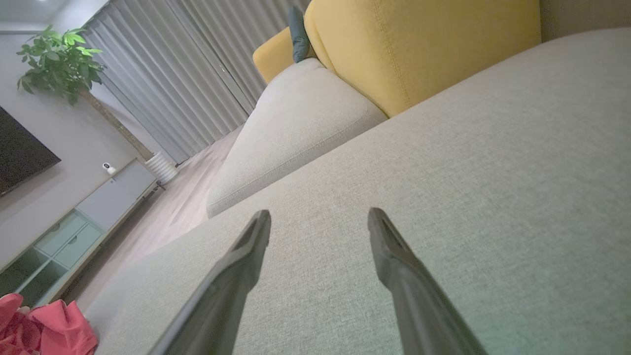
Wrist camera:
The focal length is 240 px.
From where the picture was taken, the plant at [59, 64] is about 242 centimetres away.
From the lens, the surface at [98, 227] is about 211 centimetres away.
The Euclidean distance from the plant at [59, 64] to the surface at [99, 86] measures 72 centimetres.
